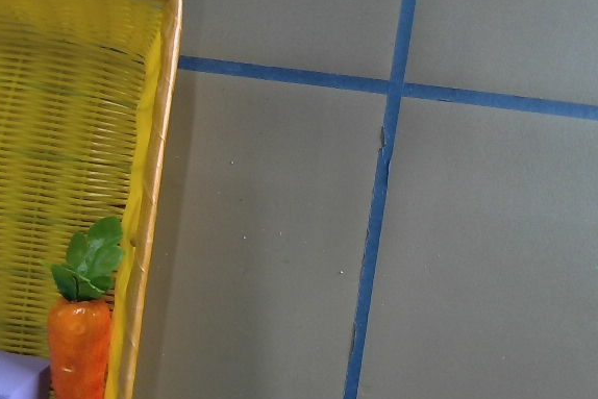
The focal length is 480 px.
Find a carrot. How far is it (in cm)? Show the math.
Pixel: (79, 318)
Opposite edges: (47, 334), (108, 342)
Apparent size = sqrt((108 - 47)^2 + (342 - 334)^2) = 62 px
Physical size ≈ 4.1 cm
Depth = focal length * physical size / apparent size = 480 * 4.1 / 62 = 31.7 cm
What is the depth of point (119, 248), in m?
0.344
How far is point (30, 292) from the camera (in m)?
0.365
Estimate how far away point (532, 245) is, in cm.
35.4
